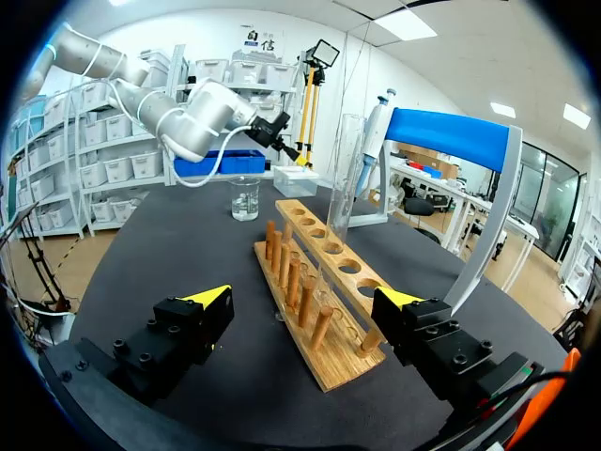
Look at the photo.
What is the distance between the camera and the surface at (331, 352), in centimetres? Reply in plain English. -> The distance from the camera to the surface at (331, 352) is 15.4 cm.
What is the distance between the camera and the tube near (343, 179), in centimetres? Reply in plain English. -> The distance from the camera to the tube near (343, 179) is 16.1 cm.
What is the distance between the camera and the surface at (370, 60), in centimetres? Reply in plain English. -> The distance from the camera to the surface at (370, 60) is 217.5 cm.
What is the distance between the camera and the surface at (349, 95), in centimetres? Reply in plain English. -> The distance from the camera to the surface at (349, 95) is 233.4 cm.
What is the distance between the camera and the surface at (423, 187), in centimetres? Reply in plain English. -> The distance from the camera to the surface at (423, 187) is 279.6 cm.
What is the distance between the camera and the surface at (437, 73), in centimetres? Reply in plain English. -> The distance from the camera to the surface at (437, 73) is 222.4 cm.
